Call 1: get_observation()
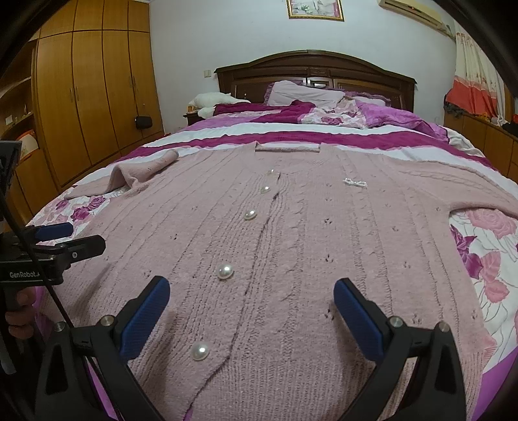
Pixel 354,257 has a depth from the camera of 14.2 centimeters.
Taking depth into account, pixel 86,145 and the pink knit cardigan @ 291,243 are 206.4 centimeters apart.
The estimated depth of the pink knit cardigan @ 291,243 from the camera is 16.4 centimeters.
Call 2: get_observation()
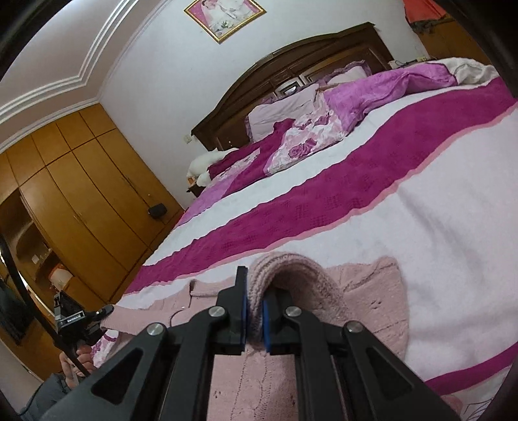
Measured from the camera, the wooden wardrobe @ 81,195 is 150.9 centimeters away.
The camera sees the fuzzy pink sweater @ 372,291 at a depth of 13.1 centimeters.
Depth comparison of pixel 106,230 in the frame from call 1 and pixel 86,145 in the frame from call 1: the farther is pixel 86,145 in the frame from call 1.
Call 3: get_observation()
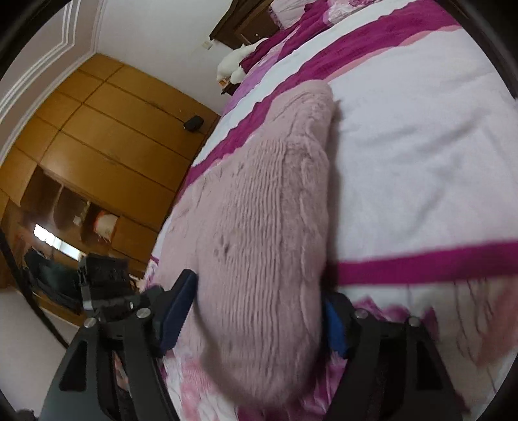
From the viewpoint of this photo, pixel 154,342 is 6.4 centimeters away.
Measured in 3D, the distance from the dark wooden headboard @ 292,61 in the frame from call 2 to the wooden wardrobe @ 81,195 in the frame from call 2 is 239.1 centimeters.
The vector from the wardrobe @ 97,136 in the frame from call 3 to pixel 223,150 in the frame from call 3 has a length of 183.4 centimeters.
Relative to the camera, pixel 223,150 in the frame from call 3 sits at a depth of 45.7 centimeters.
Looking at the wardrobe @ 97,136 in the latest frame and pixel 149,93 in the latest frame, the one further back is pixel 149,93 in the latest frame.
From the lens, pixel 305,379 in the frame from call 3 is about 7.2 centimeters away.
